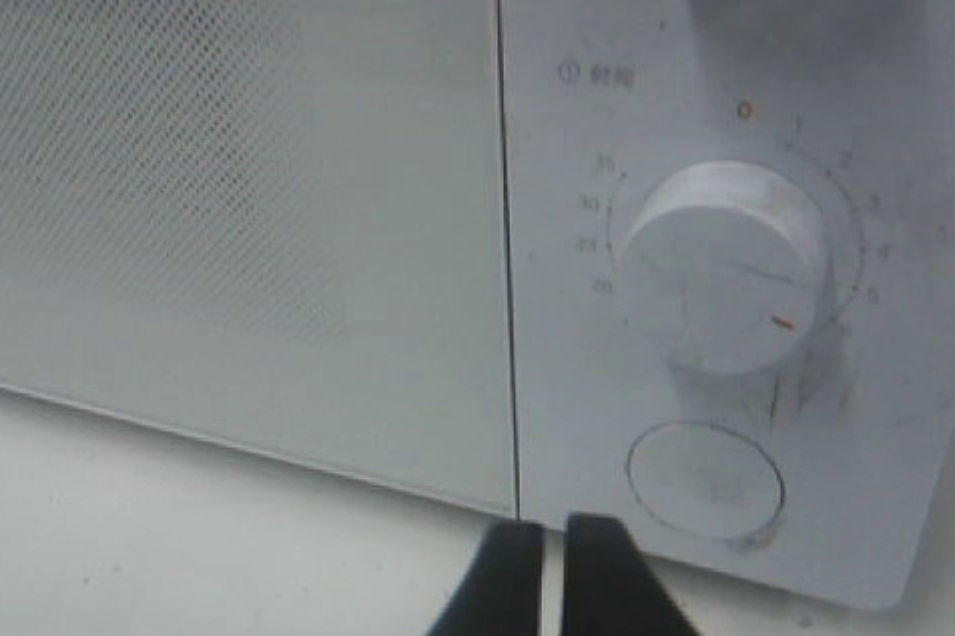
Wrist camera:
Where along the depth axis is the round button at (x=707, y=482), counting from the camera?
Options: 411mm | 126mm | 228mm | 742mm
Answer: 228mm
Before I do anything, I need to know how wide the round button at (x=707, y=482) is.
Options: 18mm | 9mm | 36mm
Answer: 36mm
